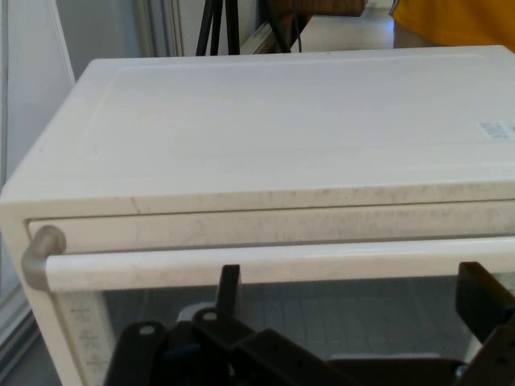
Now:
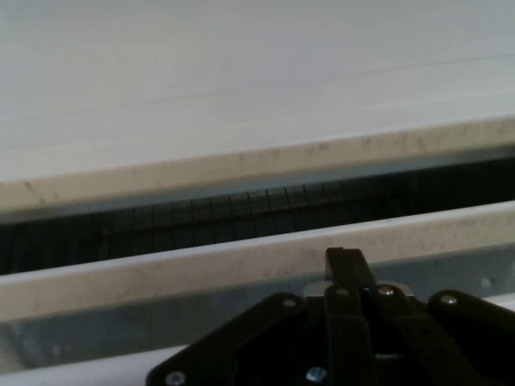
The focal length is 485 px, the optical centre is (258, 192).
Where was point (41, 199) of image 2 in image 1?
[138, 210]
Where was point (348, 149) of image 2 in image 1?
[342, 195]
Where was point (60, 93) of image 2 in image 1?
[152, 145]
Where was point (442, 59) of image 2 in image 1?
[418, 141]
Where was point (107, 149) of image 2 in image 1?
[184, 182]
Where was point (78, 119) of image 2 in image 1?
[165, 162]
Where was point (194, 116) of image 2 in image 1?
[241, 166]
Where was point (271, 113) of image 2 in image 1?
[293, 168]
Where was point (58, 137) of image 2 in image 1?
[152, 172]
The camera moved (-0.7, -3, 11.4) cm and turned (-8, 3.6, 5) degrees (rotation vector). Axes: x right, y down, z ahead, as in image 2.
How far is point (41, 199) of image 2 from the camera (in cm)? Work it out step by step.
Match in image 1: (138, 210)
Lens distortion: small
Corrected for the turn = (138, 210) rotated by (8, -3.6, -5) degrees = (104, 154)
Disparity in x = 104 − 41 = 63 px
Pixels from centre = 104 − 258 = -154 px
Depth = (focal length × move right − pixels from centre × move ahead) / disparity = (485 × (-0.7) − (-154) × 11.4) / 63 = (-339.5 − (-1755.6)) / 63 = 1416.1 / 63 = 22.5 cm
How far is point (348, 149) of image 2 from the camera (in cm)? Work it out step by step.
Match in image 1: (342, 195)
Lens distortion: small
Corrected for the turn = (342, 195) rotated by (8, -3.6, -5) degrees = (309, 121)
Disparity in x = 309 − 348 = -39 px
Pixels from centre = 309 − 258 = 51 px
Depth = (focal length × move right − pixels from centre × move ahead) / disparity = (485 × (-0.7) − 51 × 11.4) / (-39) = (-339.5 − 581.4) / (-39) = -920.9 / (-39) = 23.6 cm
